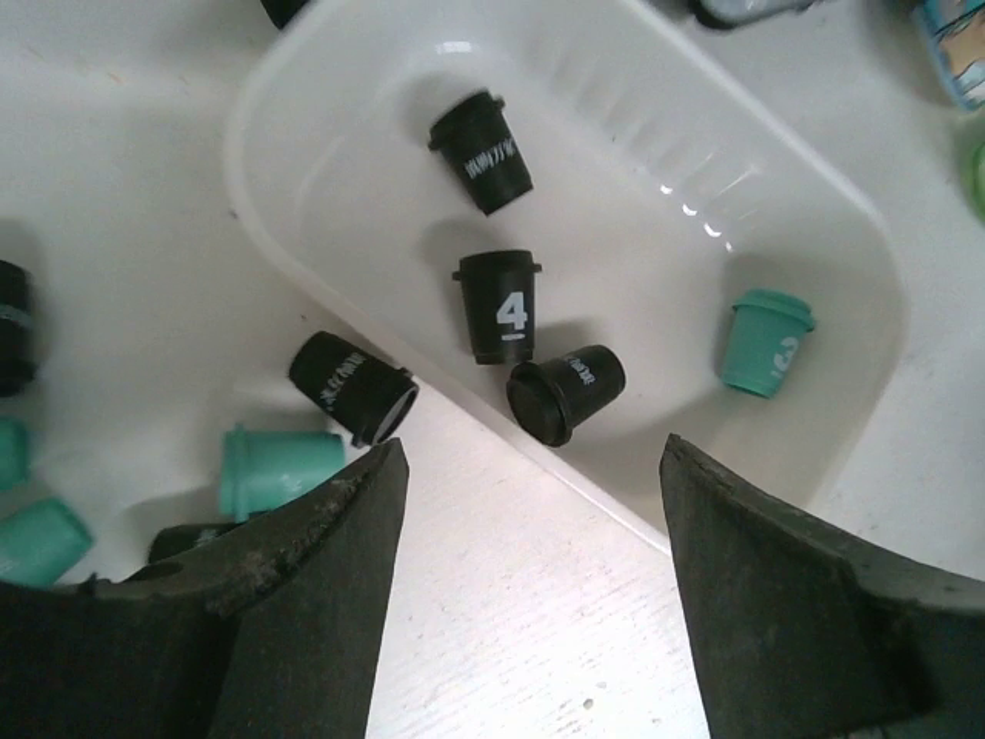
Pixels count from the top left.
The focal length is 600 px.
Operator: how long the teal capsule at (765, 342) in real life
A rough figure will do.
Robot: 2 inches
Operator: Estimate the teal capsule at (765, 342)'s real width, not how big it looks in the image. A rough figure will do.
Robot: 1 inch
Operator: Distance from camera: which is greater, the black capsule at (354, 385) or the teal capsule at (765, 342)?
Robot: the teal capsule
